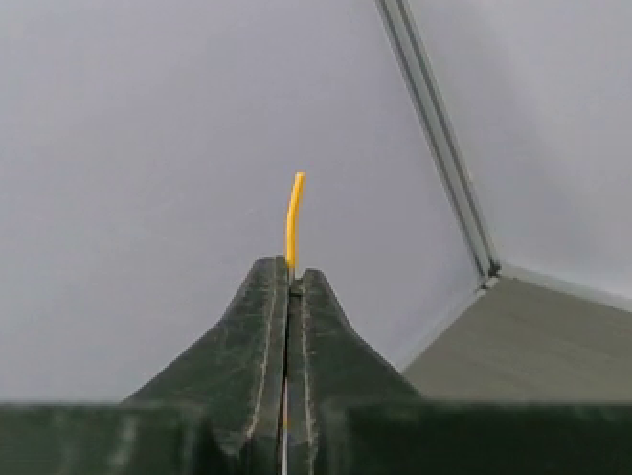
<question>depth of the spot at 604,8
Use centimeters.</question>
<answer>74.9 cm.</answer>
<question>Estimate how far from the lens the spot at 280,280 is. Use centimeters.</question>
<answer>13.2 cm.</answer>
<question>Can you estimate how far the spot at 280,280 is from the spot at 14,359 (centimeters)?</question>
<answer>72.9 cm.</answer>
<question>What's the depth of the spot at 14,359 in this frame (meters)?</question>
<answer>0.782 m.</answer>
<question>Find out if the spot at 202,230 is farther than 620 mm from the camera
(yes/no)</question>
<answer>Yes.</answer>
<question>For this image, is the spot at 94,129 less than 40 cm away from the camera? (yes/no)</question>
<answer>No.</answer>
